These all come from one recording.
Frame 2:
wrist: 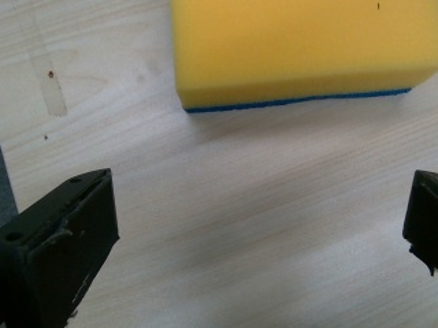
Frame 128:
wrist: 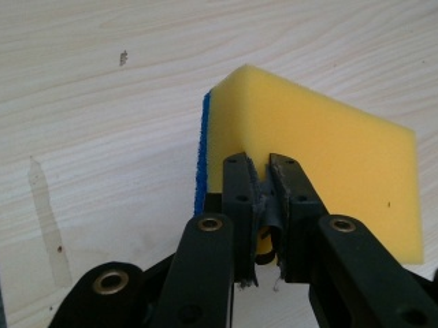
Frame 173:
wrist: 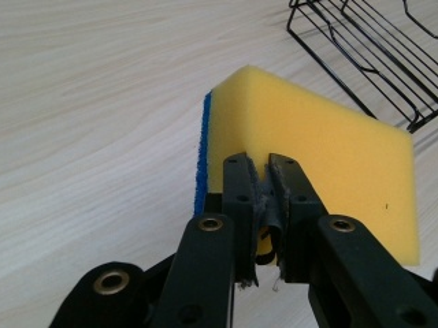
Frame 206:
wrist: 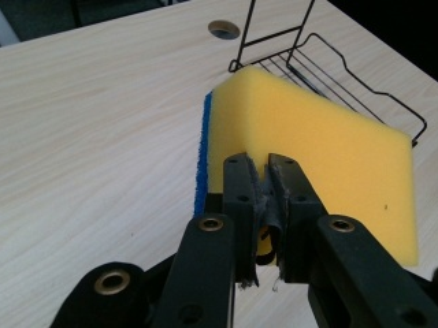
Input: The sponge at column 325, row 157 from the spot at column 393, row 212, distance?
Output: 59 millimetres
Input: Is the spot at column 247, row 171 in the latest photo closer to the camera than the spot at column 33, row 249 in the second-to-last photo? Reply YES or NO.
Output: YES
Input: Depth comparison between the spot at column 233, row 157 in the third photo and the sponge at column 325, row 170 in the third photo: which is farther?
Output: the sponge at column 325, row 170 in the third photo
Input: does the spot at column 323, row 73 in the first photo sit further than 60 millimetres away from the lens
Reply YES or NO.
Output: YES
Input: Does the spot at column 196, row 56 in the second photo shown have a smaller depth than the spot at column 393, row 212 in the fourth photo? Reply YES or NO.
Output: NO
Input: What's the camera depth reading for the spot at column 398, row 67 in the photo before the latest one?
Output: 377 millimetres
